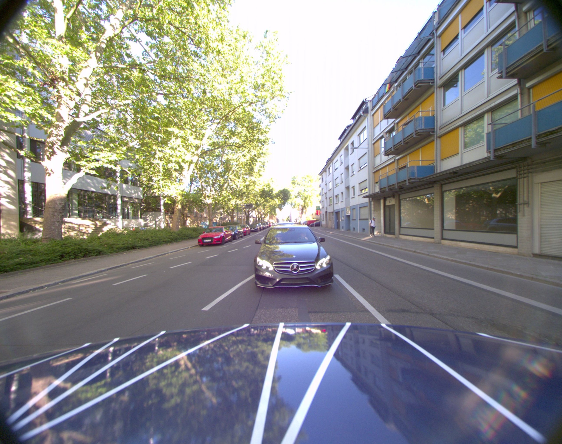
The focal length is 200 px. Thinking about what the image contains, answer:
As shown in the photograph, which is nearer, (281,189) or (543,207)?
(543,207)

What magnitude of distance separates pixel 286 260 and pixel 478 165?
8945mm

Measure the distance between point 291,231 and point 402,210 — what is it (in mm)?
12496

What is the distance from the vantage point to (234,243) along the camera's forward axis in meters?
16.4

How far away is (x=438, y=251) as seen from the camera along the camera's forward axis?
9.70 m

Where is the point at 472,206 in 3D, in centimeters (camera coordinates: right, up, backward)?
(1438, 135, -1486)

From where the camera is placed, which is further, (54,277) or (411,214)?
(411,214)

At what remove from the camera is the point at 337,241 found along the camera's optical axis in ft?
51.7

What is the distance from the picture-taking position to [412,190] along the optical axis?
1310 centimetres

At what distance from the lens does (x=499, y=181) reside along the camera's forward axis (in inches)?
314

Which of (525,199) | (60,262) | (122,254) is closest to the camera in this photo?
(525,199)

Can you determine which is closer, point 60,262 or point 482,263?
point 482,263

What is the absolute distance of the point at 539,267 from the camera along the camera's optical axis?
20.5 ft

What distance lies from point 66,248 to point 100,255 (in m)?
1.44

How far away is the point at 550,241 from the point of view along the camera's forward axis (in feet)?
21.3

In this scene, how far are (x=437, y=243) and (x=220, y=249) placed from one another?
13016 millimetres

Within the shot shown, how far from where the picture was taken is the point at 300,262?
14.0ft

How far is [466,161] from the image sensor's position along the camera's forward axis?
9475 millimetres

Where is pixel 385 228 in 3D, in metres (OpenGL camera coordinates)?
(8.99, -0.36, -17.11)

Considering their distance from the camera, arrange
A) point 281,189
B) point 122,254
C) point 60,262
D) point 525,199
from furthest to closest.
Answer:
point 281,189 > point 122,254 > point 60,262 > point 525,199

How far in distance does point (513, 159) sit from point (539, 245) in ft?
10.1

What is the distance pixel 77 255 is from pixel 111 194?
21.2 m

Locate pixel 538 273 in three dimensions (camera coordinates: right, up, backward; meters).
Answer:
(7.36, -1.41, -5.68)
